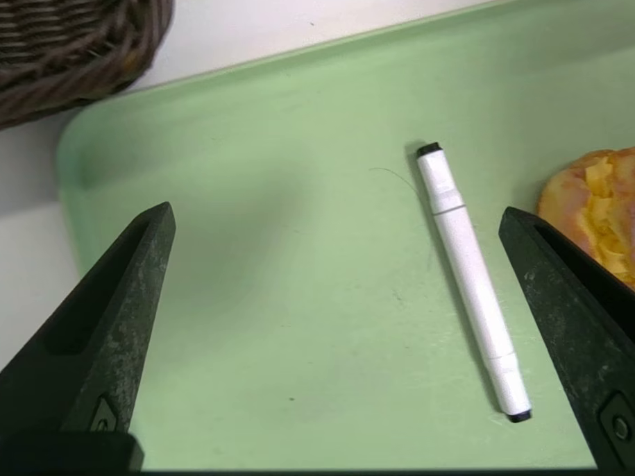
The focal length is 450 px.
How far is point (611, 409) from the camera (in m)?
0.079
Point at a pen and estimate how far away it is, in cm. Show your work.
Position in the image: (471, 277)
Edge pixels: (427, 146), (521, 421)
Size in pixels = sqrt((521 - 427)**2 + (421 - 146)**2) = 291 px
True size ~ 15.3 cm
Distance from the camera = focal length * true size / size in pixels = 450 * 15.3 / 291 = 23.7 cm
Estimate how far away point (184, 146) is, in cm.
25.2
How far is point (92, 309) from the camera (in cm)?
8.8
